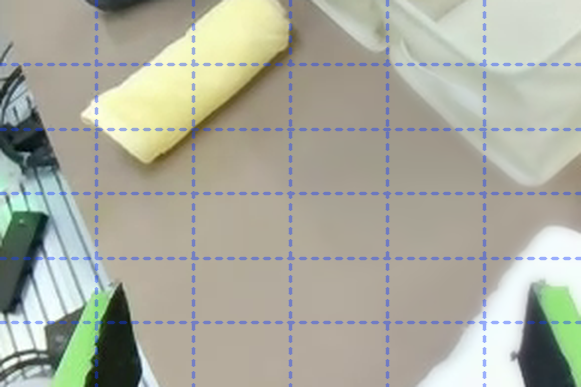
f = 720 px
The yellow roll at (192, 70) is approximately 0.082 meters in width.
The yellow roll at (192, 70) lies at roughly 0.712 meters from the camera.
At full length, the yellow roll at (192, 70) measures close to 0.217 meters.
